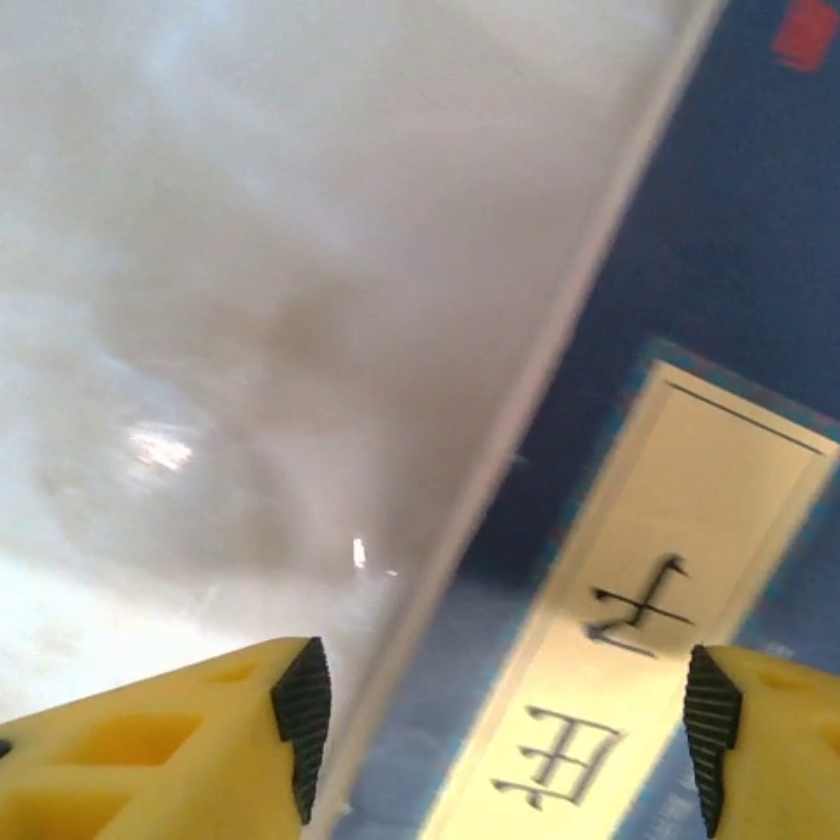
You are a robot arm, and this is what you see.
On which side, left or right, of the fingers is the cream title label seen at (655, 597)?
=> right
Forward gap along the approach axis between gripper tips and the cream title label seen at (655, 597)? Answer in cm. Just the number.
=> 2
